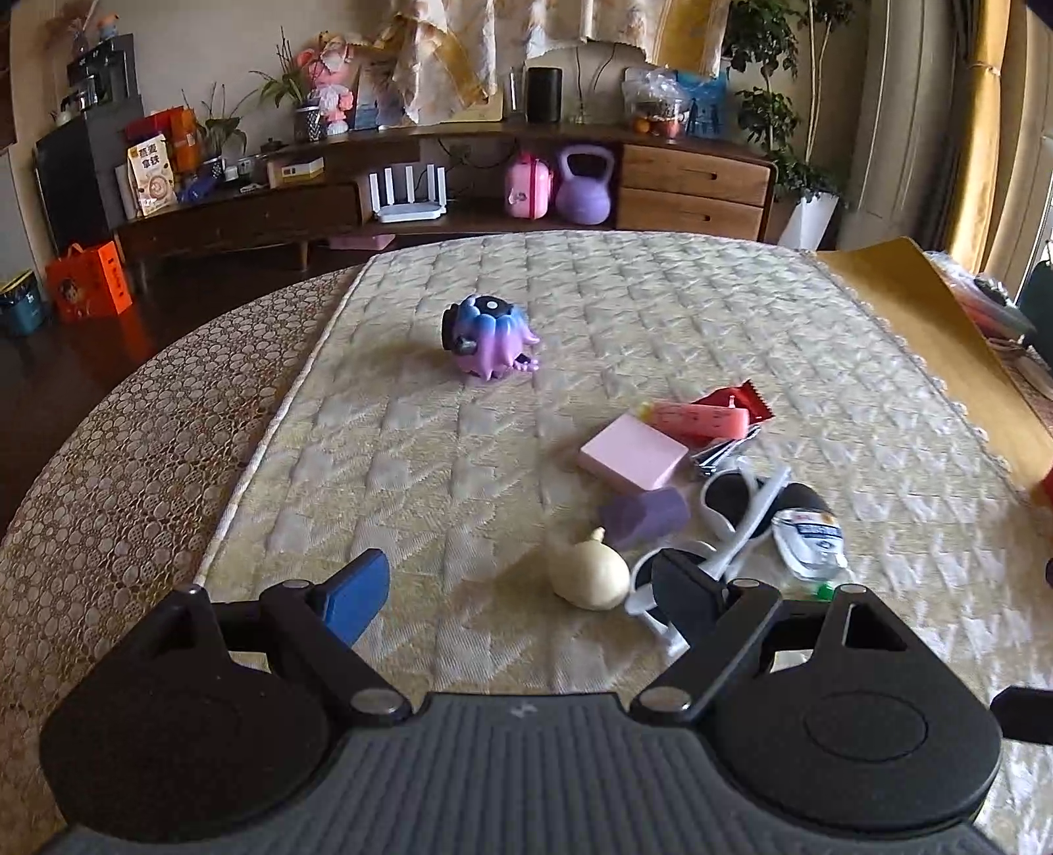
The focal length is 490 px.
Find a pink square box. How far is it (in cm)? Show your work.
Pixel: (630, 455)
Edge pixels: (597, 434), (669, 478)
Size in the image = sqrt((669 - 597)**2 + (478 - 434)**2) = 84 px
Physical size ~ 4.4 cm
Distance = focal length * physical size / size in the image = 490 * 4.4 / 84 = 25.7 cm
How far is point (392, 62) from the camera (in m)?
1.328
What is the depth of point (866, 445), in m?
0.268
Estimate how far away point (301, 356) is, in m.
0.337
